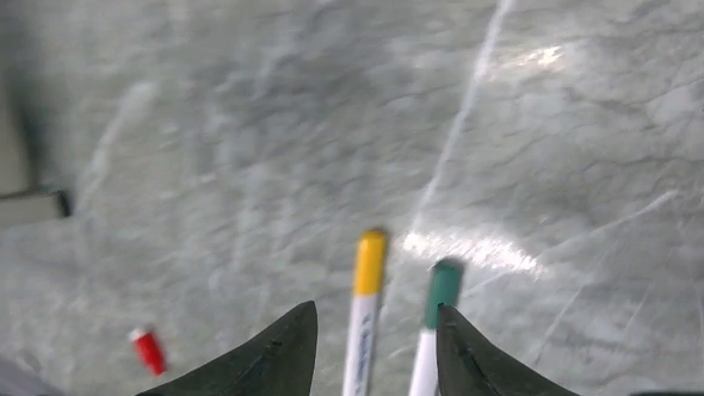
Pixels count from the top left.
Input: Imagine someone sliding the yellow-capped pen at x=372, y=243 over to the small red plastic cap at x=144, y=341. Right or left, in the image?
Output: Left
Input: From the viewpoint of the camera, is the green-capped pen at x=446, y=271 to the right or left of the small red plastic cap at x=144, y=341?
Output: Right
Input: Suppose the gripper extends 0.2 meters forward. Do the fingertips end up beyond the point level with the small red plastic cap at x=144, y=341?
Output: Yep
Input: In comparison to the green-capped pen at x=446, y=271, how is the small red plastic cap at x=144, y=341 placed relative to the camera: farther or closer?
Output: Farther
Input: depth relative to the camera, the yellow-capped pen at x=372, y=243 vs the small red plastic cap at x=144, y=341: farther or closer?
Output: Closer
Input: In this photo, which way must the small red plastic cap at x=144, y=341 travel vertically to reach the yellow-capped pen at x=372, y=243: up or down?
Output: Up
